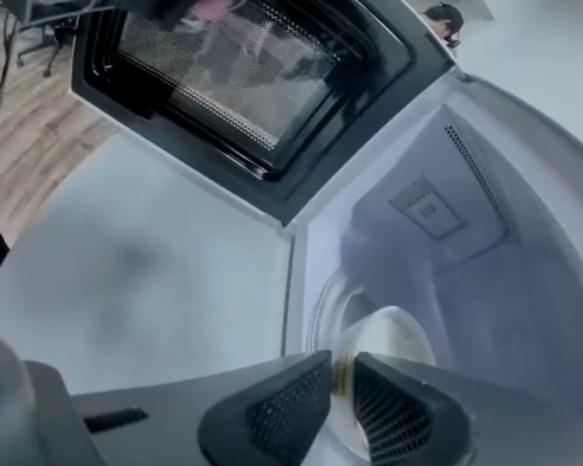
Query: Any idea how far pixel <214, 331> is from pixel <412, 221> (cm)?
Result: approximately 26.2 cm
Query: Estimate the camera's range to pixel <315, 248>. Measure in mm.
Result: approximately 223 mm
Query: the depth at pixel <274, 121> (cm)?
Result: approximately 19.8 cm
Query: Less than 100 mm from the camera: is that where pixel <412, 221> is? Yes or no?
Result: no
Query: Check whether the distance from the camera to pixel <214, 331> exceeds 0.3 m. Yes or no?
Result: no
